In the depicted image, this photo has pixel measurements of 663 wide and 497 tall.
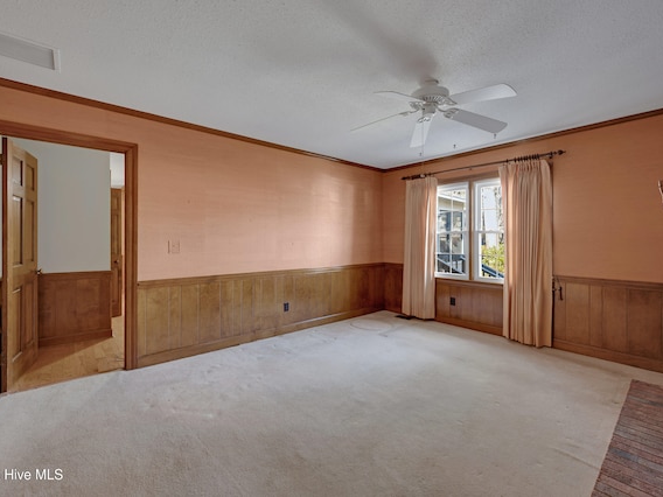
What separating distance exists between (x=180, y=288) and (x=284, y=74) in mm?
2446

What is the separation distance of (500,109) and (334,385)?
3.01 meters

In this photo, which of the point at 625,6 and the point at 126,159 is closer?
the point at 625,6

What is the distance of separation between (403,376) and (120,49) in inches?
135

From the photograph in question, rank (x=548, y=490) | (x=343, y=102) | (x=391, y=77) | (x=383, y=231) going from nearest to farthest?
(x=548, y=490), (x=391, y=77), (x=343, y=102), (x=383, y=231)

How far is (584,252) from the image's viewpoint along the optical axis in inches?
148

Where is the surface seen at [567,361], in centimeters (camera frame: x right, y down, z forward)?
(251, 120, 357)

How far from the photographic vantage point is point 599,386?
296cm

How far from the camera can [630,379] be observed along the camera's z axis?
3101 millimetres

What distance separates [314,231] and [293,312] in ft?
4.00

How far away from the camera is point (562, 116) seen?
340 cm

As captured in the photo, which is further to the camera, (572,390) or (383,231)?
(383,231)

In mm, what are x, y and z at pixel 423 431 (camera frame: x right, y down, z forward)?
(624, 1243, 2291)

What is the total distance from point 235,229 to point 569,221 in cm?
392

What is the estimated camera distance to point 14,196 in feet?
10.1

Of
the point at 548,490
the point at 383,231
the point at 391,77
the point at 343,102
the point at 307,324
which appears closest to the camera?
the point at 548,490

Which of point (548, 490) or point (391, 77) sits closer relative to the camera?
point (548, 490)

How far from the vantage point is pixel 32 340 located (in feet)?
11.8

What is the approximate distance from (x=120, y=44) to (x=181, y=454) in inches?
103

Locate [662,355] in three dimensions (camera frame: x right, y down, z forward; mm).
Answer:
(3223, 1040, 3277)

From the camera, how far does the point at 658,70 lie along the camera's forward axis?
2474mm

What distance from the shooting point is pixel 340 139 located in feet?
13.8

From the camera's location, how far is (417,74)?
2.53m
